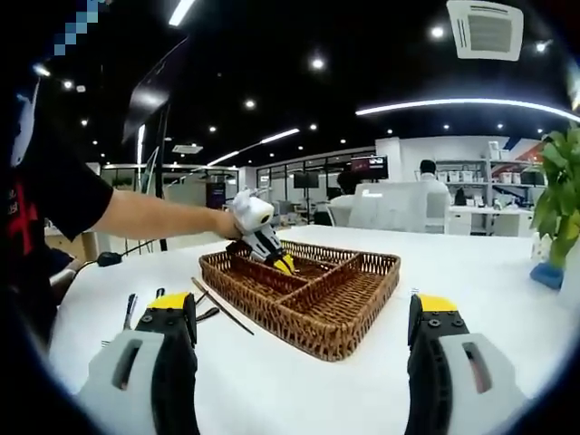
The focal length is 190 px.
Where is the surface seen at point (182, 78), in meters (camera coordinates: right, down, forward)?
(-1.869, -2.102, 2.064)

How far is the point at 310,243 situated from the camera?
0.730 meters

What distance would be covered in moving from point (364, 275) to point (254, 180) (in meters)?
5.889

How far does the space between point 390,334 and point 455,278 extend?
0.260 meters

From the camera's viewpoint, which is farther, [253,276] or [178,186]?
[178,186]

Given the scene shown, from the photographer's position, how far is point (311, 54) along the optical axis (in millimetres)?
2001

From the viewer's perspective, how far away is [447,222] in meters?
1.660

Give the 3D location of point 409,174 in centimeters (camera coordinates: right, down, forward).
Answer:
(281.3, -92.6, 430.7)

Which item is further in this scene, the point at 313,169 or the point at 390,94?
the point at 313,169

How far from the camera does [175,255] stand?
530 mm

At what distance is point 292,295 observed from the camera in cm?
23.3

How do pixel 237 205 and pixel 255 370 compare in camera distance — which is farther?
pixel 237 205

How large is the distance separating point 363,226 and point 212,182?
17.258ft

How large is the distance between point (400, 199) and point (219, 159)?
5.598 meters

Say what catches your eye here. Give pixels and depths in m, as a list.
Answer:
- tray (344, 317): 0.233 m

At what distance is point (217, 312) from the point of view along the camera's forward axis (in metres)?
0.256

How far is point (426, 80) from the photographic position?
2012 millimetres

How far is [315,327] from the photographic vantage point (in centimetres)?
16.3
